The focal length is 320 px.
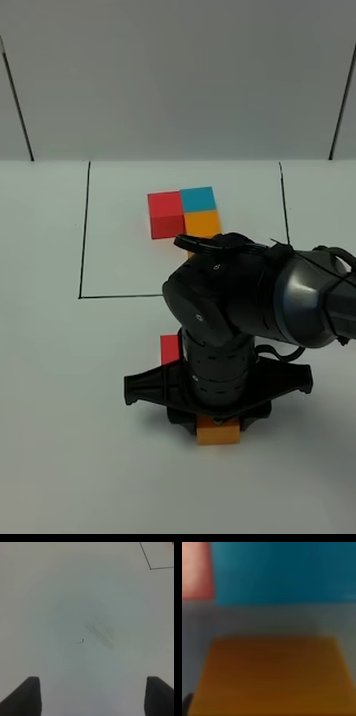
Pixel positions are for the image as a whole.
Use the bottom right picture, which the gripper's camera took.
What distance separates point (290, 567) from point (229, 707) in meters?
0.04

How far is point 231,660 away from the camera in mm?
102

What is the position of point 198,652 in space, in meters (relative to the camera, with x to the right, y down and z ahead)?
(-0.026, 0.009, 0.116)

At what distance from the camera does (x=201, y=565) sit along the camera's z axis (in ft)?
0.24

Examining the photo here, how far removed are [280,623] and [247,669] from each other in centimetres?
2.3

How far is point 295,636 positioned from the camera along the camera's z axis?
0.11 metres

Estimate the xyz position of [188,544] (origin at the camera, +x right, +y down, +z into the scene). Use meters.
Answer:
(-0.018, -0.019, 0.071)

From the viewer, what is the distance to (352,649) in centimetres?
11.5

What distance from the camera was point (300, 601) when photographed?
74 mm

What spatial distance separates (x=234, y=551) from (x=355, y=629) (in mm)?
59

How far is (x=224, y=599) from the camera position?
73mm

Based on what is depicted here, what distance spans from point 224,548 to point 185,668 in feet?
0.20

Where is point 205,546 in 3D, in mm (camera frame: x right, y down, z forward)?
(-15, -19, 71)

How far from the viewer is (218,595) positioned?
7.3cm

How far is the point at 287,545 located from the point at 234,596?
1.7 cm

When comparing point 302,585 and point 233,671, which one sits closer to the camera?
point 302,585

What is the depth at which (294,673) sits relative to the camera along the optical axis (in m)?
0.10

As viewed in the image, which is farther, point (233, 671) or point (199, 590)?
point (233, 671)

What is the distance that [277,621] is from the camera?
0.11 metres

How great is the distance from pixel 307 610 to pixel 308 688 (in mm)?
30

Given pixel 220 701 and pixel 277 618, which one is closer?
pixel 220 701
